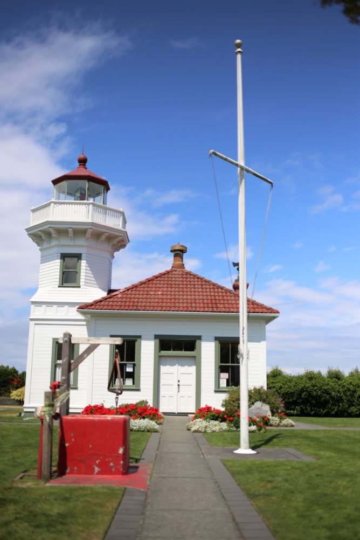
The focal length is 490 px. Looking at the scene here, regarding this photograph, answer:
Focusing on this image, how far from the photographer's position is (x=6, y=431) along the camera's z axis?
532 inches

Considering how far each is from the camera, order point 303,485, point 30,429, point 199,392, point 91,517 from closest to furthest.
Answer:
point 91,517, point 303,485, point 30,429, point 199,392

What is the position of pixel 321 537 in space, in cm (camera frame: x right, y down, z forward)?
(147, 278, 512)

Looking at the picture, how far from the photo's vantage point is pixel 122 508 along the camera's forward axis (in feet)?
20.0

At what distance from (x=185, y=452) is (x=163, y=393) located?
26.7 ft

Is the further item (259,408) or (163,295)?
(163,295)

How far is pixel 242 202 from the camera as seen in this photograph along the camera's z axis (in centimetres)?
1151

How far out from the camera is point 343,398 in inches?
854

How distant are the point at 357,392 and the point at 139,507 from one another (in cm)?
1790

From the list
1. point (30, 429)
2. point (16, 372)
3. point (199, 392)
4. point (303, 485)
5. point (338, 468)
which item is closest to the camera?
point (303, 485)

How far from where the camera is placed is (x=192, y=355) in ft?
61.9

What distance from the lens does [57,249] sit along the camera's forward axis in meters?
20.9

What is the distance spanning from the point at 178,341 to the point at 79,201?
7.25 meters

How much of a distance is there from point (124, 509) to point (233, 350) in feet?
43.8

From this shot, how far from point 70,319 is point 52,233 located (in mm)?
3686

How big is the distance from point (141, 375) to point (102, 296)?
399 centimetres

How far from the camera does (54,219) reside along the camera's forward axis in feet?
67.5

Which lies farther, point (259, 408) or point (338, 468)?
point (259, 408)

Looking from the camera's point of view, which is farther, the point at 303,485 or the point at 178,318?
the point at 178,318

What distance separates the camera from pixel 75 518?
18.4 ft

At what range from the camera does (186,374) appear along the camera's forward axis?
18.8 metres

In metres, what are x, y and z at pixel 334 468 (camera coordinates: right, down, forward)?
(2.77, 3.55, 8.80)

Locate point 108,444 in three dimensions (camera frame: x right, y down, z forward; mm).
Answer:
(-1148, 2811, 7921)
